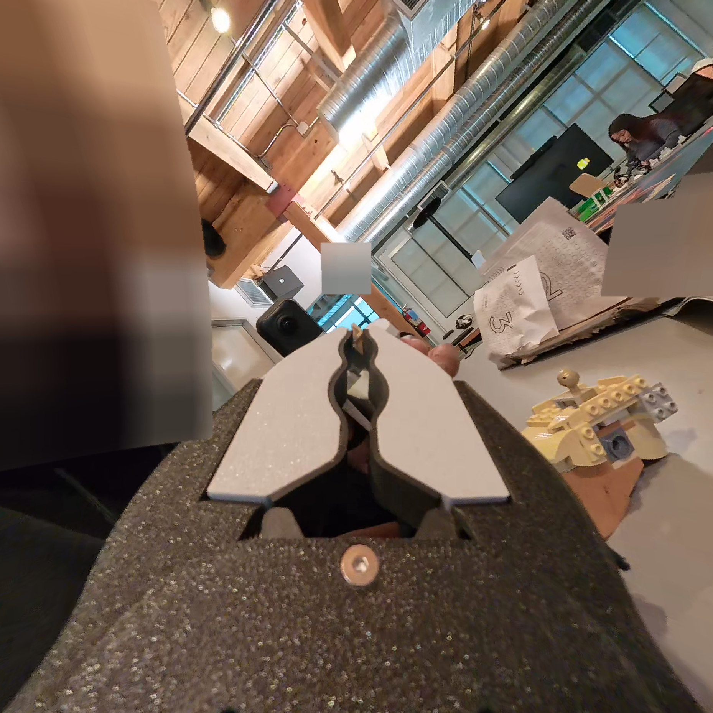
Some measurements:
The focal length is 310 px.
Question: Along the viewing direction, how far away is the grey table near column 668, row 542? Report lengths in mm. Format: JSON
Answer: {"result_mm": 124}

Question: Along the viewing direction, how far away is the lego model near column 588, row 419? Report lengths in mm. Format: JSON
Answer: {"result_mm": 145}

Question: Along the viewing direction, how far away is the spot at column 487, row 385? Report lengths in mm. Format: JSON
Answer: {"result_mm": 477}

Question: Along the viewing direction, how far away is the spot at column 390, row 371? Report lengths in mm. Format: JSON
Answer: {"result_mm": 100}

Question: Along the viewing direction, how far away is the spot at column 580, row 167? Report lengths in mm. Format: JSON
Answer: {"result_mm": 4737}

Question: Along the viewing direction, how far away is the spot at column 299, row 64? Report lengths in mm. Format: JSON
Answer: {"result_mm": 2755}

